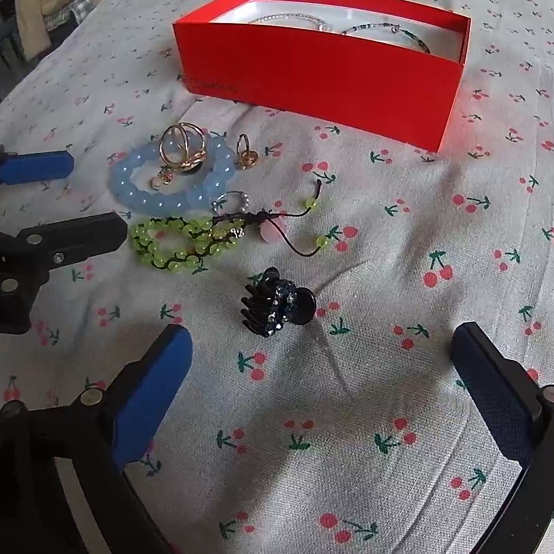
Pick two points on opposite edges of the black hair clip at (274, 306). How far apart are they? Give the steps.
True size ≈ 2.5 cm
Endpoints: (246, 288), (302, 324)
Size in the image = √((302 − 246)² + (324 − 288)²) = 67 px
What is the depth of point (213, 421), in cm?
9.8
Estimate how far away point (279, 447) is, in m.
0.09
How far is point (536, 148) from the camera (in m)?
0.17
